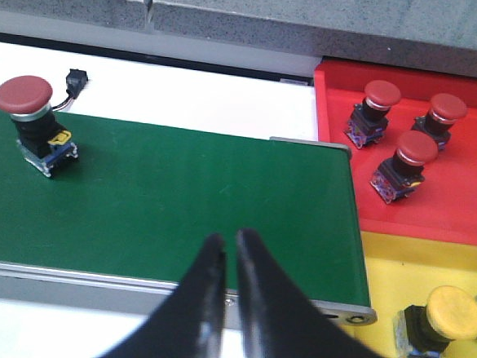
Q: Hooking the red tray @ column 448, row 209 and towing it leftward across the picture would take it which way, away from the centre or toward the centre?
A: toward the centre
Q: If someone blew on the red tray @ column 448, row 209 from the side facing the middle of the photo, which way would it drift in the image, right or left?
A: right
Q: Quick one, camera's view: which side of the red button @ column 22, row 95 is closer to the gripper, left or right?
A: right
